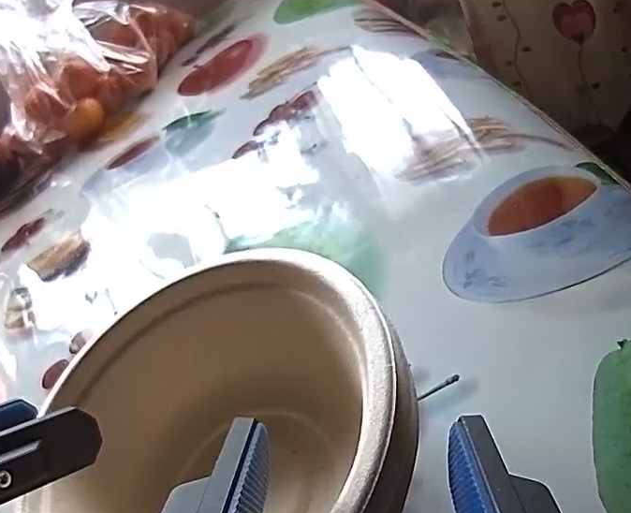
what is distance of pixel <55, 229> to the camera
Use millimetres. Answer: 416mm.
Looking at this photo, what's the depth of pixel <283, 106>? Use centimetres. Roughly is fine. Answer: 39cm.
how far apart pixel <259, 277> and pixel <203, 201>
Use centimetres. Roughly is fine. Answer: 18cm.
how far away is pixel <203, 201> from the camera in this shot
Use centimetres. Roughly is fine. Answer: 35cm.
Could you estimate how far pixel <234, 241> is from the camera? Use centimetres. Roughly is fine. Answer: 31cm.
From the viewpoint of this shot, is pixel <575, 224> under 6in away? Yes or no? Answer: No.
